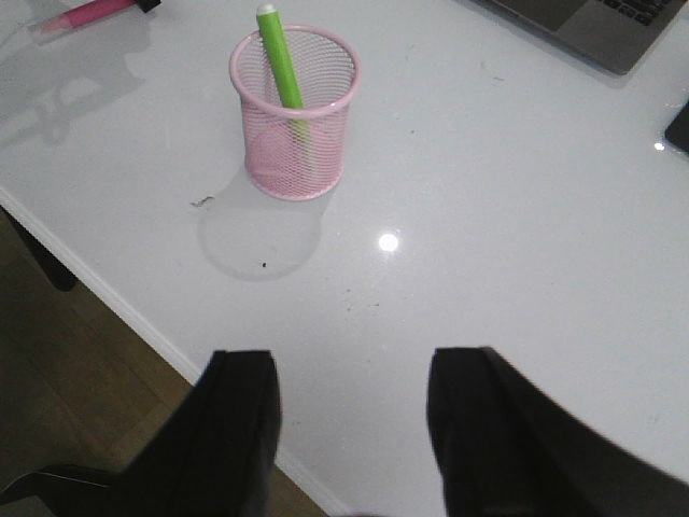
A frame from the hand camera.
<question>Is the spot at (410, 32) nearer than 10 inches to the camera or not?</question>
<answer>no</answer>
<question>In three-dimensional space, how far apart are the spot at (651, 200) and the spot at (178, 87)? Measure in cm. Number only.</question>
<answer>42.6</answer>
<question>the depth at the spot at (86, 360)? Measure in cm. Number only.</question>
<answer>115.5</answer>
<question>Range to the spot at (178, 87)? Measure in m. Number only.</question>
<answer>0.479</answer>
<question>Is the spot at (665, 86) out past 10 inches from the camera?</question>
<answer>yes</answer>
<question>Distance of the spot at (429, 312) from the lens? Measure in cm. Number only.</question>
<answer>38.5</answer>
